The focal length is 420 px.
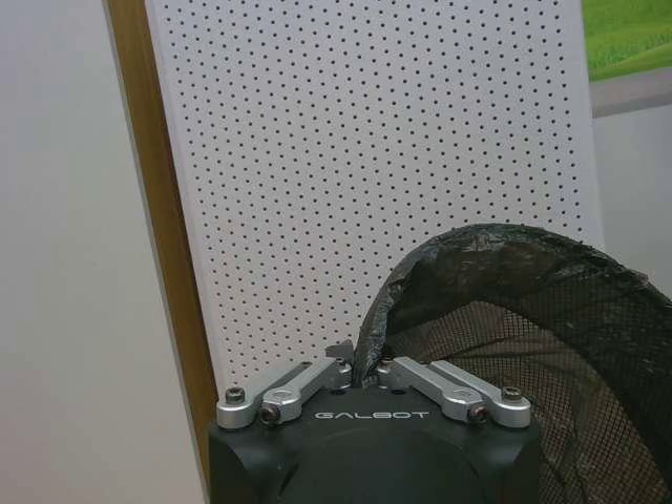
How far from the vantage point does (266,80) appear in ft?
1.72

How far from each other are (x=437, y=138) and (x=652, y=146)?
30.23 inches

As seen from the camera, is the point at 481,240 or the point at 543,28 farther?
the point at 543,28

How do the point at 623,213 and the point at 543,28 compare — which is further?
the point at 623,213

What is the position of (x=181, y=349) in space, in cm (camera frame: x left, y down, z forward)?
(23.7, 13.7, 62.9)

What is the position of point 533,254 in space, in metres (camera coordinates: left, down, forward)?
(-0.120, -0.003, 0.249)

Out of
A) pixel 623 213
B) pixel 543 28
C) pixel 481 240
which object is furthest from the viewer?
pixel 623 213

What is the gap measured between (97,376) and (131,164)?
0.33 m

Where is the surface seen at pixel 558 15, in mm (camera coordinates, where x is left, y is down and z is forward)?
(-261, -288, 480)

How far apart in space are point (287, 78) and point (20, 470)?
753mm

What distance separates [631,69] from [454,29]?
2.349ft

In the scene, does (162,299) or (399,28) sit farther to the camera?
(162,299)

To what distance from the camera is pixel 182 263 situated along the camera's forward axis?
653mm

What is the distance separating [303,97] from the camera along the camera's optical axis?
52.0 centimetres

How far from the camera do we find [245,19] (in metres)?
0.52

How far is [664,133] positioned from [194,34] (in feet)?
3.39

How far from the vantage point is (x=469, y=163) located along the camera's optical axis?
20.01 inches

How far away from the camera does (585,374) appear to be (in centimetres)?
26.8

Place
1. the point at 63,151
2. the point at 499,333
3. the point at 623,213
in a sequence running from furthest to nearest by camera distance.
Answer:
the point at 623,213 > the point at 63,151 > the point at 499,333

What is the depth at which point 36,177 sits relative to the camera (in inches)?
24.21

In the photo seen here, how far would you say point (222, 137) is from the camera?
0.54m

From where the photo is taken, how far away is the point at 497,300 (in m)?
0.27
